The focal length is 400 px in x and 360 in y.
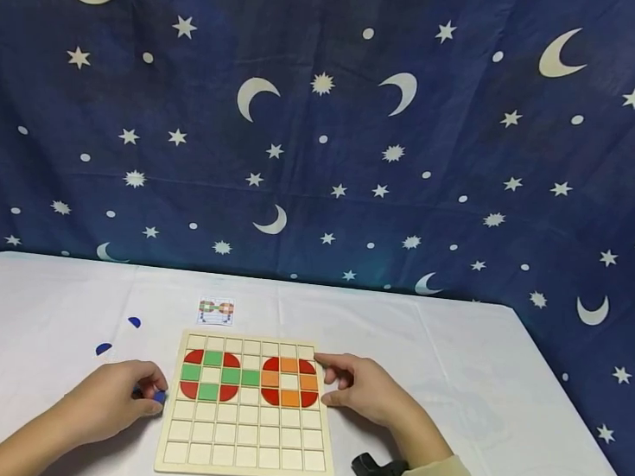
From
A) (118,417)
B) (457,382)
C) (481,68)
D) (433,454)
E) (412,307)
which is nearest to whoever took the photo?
(118,417)

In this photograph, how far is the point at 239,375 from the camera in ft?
1.902

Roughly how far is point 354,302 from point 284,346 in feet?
0.630

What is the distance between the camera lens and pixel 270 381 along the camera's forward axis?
1.923 feet

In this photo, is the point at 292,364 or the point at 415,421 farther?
the point at 292,364

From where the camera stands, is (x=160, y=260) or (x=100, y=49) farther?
(x=160, y=260)

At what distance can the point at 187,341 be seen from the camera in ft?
1.970

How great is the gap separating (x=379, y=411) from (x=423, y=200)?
1.329 ft

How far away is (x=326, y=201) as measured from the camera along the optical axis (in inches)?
28.48

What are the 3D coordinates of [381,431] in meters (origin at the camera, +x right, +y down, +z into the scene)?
(0.089, 0.303, 0.574)

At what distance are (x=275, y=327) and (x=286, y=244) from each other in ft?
0.576

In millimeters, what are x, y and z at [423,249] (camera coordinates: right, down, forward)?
(201, 25, 811)

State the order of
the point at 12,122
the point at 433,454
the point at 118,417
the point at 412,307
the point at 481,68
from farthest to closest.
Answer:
the point at 412,307 > the point at 481,68 > the point at 12,122 > the point at 433,454 > the point at 118,417

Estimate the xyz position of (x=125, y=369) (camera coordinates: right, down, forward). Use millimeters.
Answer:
(-227, 174, 449)

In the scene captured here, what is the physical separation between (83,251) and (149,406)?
1.247 feet

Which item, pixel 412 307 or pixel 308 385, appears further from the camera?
pixel 412 307

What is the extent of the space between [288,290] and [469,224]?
36.0cm

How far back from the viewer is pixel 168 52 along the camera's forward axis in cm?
51.8

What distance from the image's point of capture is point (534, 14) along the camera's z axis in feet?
1.896

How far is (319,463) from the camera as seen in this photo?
51.2 centimetres

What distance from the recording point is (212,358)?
1.933ft

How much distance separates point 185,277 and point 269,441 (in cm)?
34.3

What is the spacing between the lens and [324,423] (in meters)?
0.558
